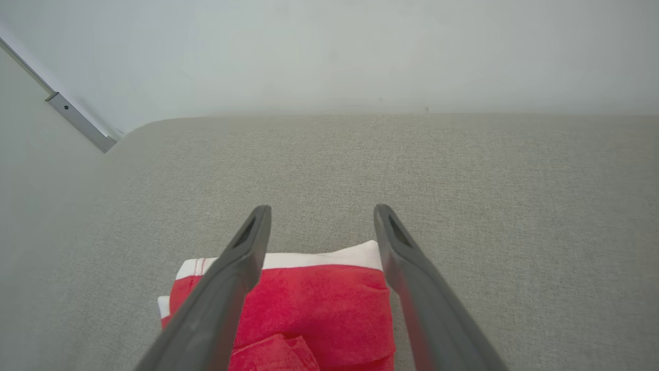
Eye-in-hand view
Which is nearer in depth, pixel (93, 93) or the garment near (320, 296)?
The garment near (320, 296) sits closer.
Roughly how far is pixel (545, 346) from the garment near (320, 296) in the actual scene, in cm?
I'd say 15 centimetres.
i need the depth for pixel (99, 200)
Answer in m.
0.37 metres from the camera.
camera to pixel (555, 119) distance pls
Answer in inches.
12 inches, roughly.
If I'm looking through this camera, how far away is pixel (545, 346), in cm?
Close to 17 centimetres.
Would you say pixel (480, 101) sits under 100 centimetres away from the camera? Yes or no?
Yes
